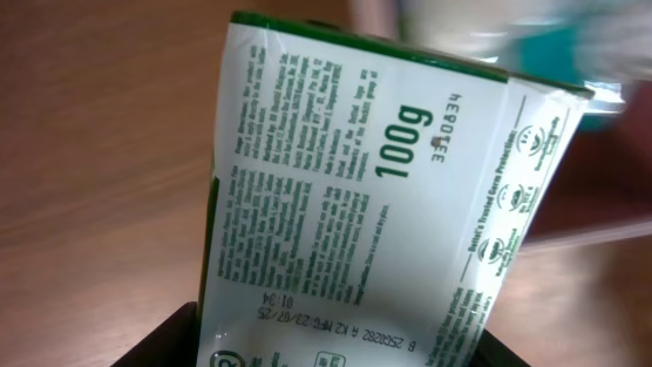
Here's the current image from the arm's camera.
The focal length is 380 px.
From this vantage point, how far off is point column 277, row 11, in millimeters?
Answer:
283 millimeters.
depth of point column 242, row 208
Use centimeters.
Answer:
6.5 centimeters.
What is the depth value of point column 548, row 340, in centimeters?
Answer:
36.5 centimeters.
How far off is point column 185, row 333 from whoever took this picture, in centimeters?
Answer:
7.7 centimeters.
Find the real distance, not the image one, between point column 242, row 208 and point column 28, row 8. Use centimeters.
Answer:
31.8 centimeters.
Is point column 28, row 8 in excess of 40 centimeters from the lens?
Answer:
No.
